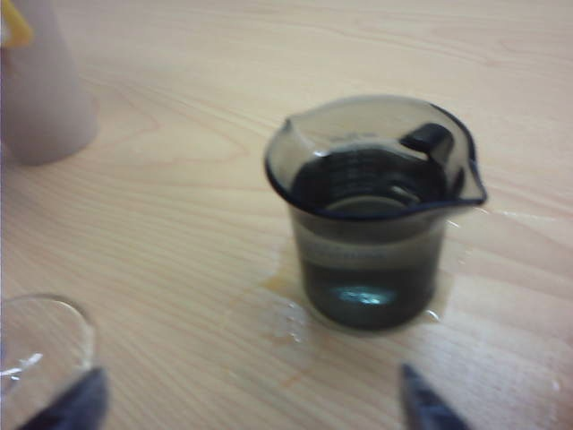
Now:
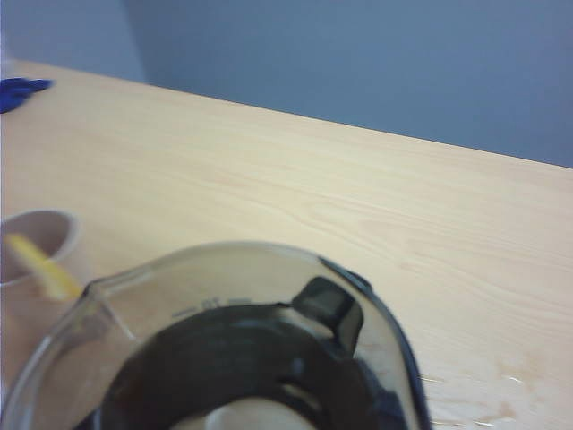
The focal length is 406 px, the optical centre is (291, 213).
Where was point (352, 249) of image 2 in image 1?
[419, 54]
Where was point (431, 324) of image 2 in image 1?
[538, 117]
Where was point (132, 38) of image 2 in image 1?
out of view
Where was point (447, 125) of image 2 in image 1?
hidden
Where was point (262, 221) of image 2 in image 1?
[299, 39]
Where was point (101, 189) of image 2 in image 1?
[113, 29]
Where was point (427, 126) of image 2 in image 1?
hidden
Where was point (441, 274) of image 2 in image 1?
[550, 68]
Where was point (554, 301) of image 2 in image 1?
out of view
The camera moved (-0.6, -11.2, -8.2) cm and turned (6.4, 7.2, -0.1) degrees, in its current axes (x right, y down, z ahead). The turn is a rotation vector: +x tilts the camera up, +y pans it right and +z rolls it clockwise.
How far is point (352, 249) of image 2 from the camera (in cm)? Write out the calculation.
Match in image 1: (419, 54)
Lens distortion: small
Without the rotation = (419, 54) rotated by (-6.4, -7.2, 0.1) degrees = (361, 108)
Shift in y = 108 - 249 = -141 px
Pixels from centre = 108 - 213 = -105 px
Depth = (focal length · move down - pixels from centre · move ahead) / shift = (406 · (-11.2) - (-105) · (-8.2)) / (-141) = (-4547.2 - 861) / (-141) = -5408.2 / (-141) = 38.4 cm
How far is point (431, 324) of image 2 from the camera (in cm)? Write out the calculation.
Match in image 1: (538, 117)
Lens distortion: small
Without the rotation = (538, 117) rotated by (-6.4, -7.2, 0.1) degrees = (469, 169)
Shift in y = 169 - 324 = -155 px
Pixels from centre = 169 - 213 = -44 px
Depth = (focal length · move down - pixels from centre · move ahead) / shift = (406 · (-11.2) - (-44) · (-8.2)) / (-155) = (-4547.2 - 360.8) / (-155) = -4908 / (-155) = 31.7 cm
